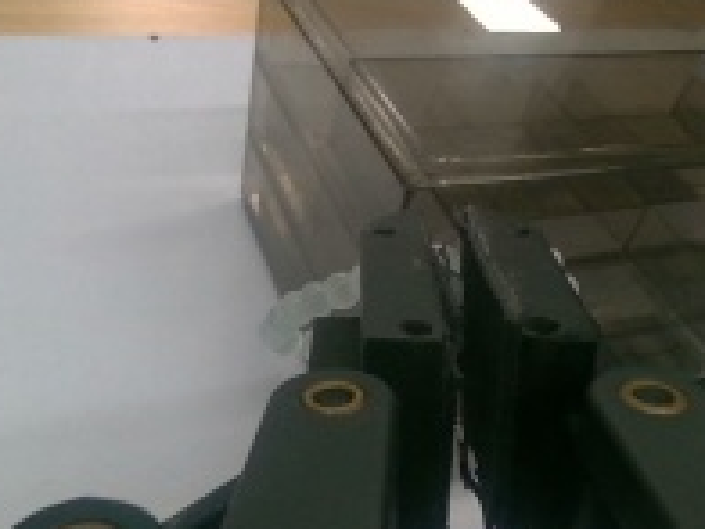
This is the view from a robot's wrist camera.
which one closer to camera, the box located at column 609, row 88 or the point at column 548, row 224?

It looks like the point at column 548, row 224 is nearer.

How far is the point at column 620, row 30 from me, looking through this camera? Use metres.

0.291 metres from the camera.

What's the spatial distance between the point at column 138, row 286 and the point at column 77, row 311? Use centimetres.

Somewhere around 2.5 centimetres.

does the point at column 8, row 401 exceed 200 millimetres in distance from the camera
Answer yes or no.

yes

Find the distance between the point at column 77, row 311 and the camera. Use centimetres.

Approximately 27.8 centimetres.

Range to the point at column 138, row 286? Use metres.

About 0.293 metres from the camera.

